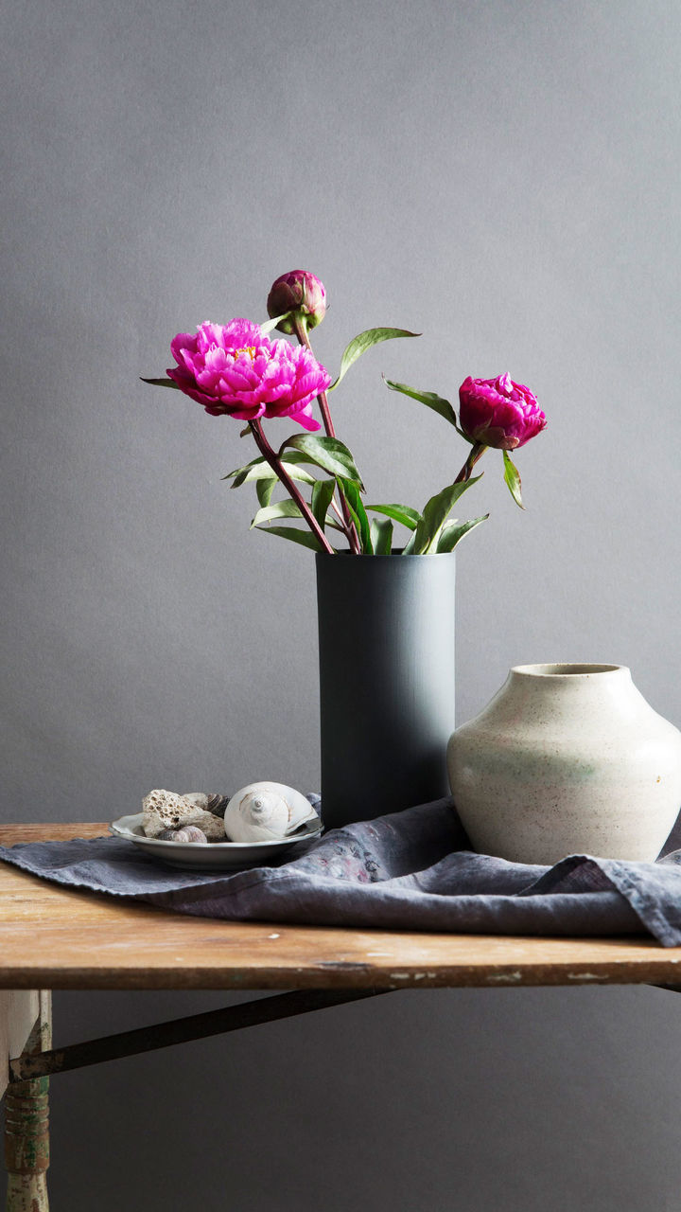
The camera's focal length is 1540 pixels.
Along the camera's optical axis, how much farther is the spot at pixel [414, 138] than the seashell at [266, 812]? Approximately 0.4 m
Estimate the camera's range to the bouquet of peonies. Approximately 1.2 m
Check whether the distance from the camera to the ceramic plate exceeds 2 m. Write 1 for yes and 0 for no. 0
